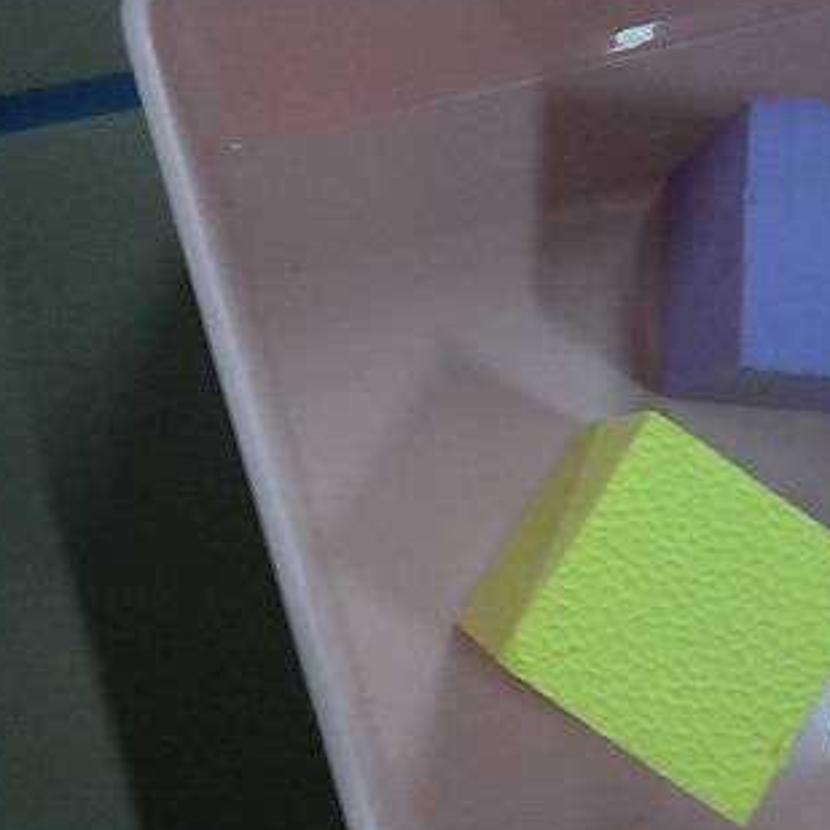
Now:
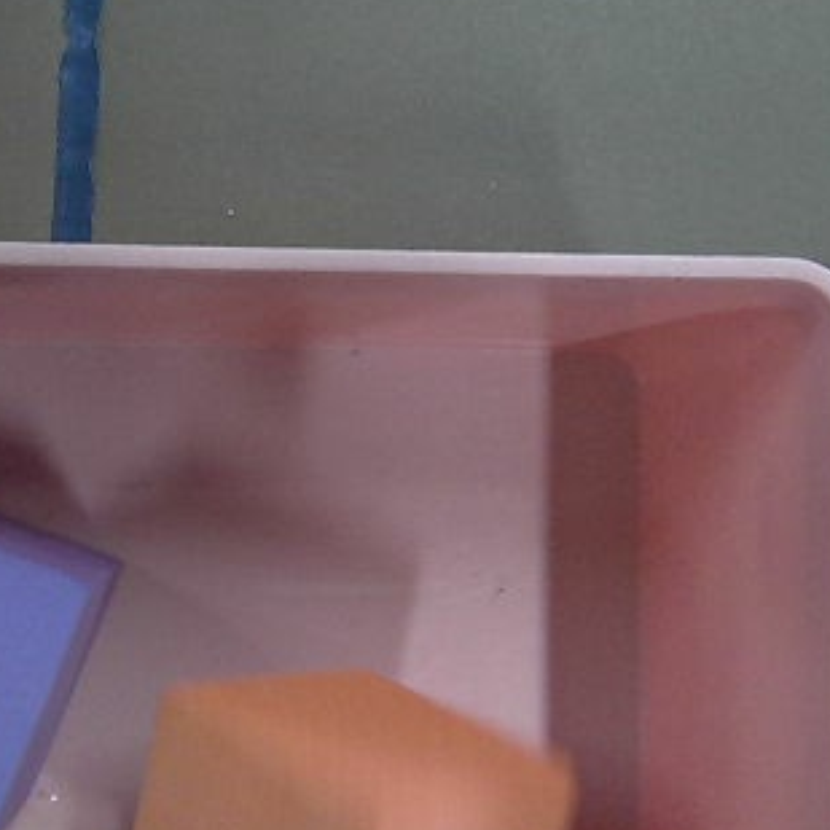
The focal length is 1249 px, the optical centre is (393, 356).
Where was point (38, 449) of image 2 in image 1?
hidden
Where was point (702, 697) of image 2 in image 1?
out of view
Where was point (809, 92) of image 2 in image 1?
out of view
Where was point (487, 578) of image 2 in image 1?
out of view
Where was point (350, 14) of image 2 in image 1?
out of view
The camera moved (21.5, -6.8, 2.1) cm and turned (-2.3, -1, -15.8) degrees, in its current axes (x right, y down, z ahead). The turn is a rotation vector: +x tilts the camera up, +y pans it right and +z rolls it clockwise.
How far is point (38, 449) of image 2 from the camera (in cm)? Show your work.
In image 1: hidden, so can't triangulate
Depth by eye ≈ 31.1 cm
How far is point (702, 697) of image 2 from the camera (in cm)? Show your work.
In image 1: out of view, so can't triangulate
Depth by eye ≈ 29.1 cm
